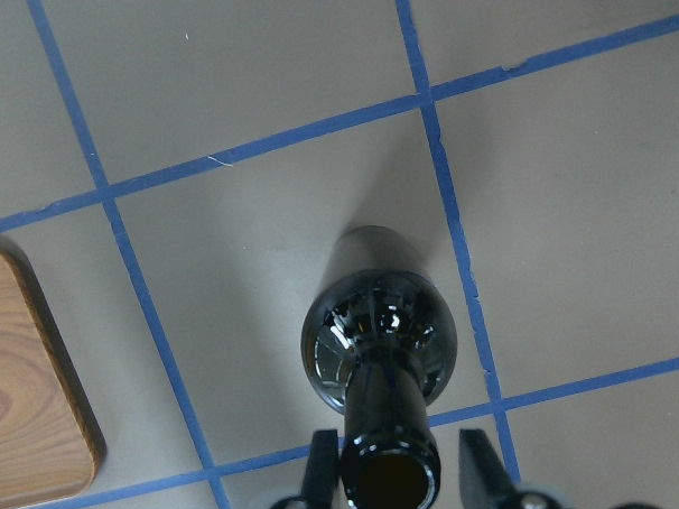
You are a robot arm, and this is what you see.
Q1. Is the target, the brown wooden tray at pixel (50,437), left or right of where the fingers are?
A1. left

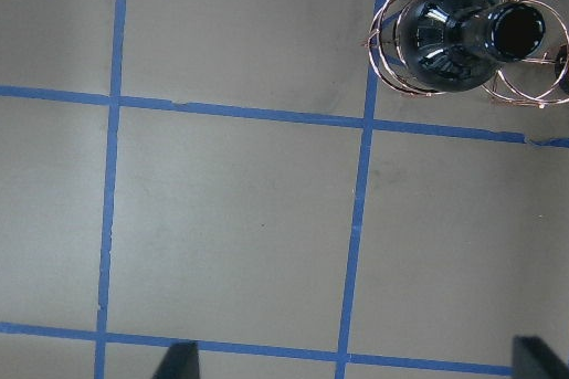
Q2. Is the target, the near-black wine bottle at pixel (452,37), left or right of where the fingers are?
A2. right

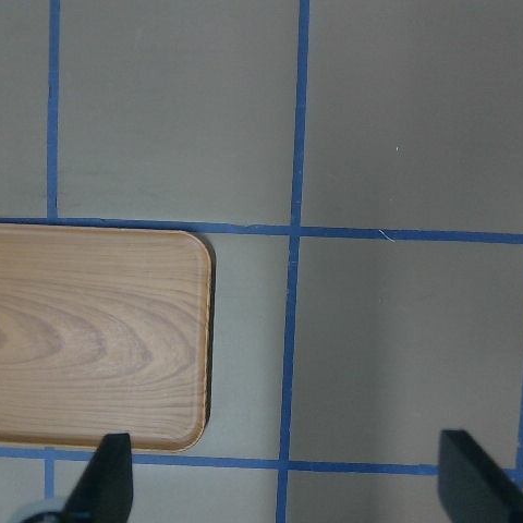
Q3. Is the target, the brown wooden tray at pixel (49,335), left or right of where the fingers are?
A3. left

